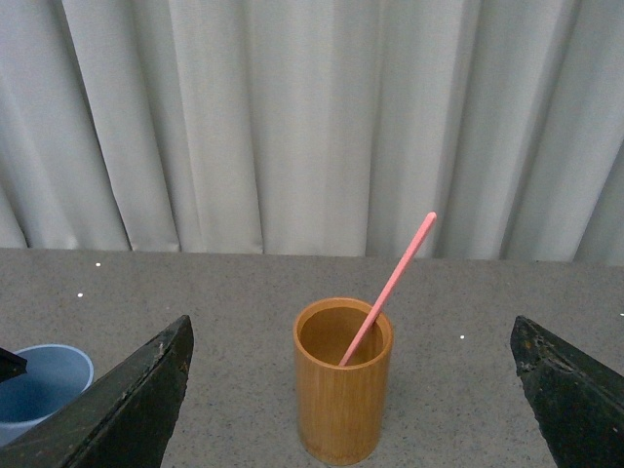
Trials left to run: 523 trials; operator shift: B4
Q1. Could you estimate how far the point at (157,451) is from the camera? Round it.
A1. The point at (157,451) sits about 8 cm away.

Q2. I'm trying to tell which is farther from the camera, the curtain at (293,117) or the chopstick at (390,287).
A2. The curtain is the farther one.

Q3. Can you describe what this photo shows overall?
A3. An orange-brown cup-like container stands near the middle with a thin pink stick leaning in it, and part of a blue container shows at the left edge. Two dark gripper fingers reach in from the lower left and right, and pale folds of fabric hang behind.

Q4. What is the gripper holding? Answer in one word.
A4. Nothing

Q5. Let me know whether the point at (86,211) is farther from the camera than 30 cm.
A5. Yes

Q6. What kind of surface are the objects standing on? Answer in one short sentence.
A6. They stand on a flat, speckled grey surface.

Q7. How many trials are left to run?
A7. 523 trials

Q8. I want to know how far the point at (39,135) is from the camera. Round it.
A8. Depth: 55 cm.

